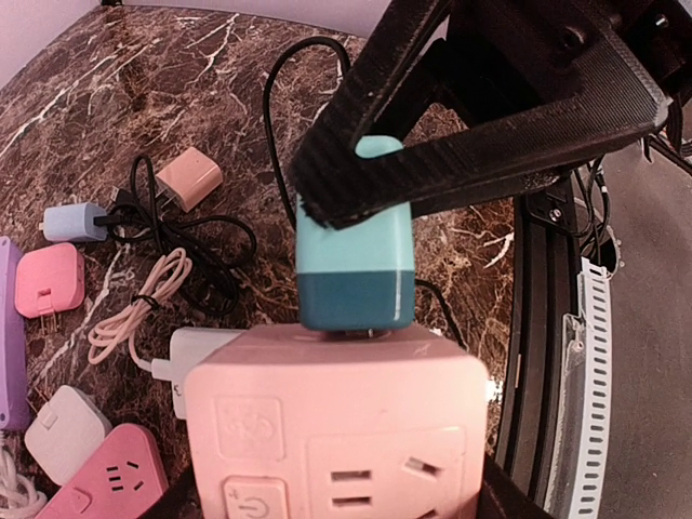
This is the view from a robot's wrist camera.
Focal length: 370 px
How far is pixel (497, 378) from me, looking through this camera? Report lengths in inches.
around 10.5 inches
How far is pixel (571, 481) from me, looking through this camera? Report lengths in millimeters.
around 230 millimeters
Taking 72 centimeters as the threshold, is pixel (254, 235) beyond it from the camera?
no
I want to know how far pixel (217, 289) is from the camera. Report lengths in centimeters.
around 26.9 centimeters
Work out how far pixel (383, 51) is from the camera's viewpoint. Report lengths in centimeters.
around 7.2 centimeters
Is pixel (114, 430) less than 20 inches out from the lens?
yes
